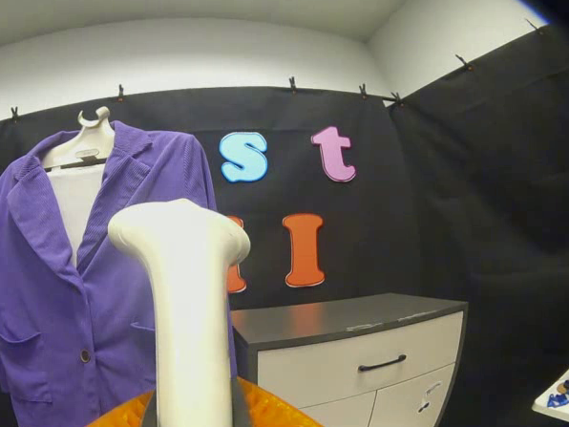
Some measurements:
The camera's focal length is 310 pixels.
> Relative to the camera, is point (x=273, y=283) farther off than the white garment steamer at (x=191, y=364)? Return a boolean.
True
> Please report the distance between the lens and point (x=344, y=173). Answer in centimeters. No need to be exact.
The depth is 131 cm.
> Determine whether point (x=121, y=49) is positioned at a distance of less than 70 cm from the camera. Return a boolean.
False
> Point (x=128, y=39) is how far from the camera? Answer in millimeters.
Around 1574 mm.
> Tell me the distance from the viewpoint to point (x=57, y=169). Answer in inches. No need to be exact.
About 18 in from the camera.
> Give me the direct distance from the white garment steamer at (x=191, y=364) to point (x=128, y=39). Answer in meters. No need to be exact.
It comes to 2.23 m.
